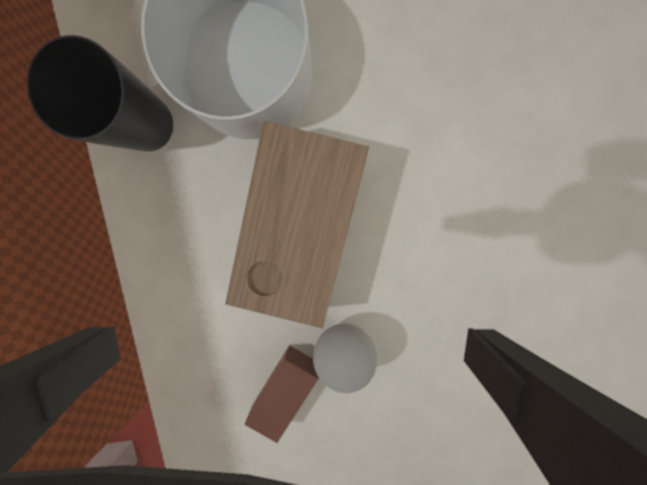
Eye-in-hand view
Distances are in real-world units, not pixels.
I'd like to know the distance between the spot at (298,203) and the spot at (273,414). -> around 22.5 centimeters
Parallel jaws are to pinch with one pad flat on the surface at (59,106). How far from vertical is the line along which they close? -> around 84°
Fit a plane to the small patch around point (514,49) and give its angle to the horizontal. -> around 0°
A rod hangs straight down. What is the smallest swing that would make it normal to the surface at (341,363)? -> around 22°
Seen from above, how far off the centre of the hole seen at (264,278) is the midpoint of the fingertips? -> around 5.1 centimeters
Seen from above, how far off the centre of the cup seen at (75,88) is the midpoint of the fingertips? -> around 23.0 centimeters
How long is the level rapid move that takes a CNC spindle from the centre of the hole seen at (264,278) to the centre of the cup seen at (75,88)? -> around 20.7 centimeters
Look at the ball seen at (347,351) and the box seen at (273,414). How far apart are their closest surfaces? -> around 0.5 centimeters
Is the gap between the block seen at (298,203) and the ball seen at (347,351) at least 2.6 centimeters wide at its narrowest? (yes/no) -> no
